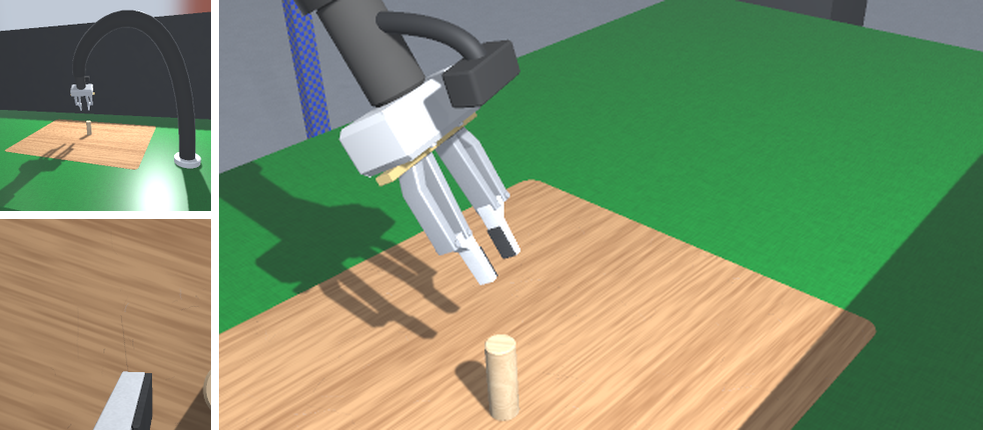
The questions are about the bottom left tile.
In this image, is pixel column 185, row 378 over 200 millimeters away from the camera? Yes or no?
Yes.

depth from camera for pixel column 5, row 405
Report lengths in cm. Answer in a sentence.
The distance from the camera to pixel column 5, row 405 is 27.5 centimeters.

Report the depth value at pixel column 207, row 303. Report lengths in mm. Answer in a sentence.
Pixel column 207, row 303 has a depth from the camera of 259 millimeters.

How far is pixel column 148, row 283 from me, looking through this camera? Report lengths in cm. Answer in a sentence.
From the lens, pixel column 148, row 283 is about 26.7 centimeters away.

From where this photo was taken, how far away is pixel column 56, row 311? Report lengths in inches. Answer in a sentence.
Seen from the camera, pixel column 56, row 311 lies at a depth of 10.9 inches.

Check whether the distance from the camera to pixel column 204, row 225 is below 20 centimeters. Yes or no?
No.

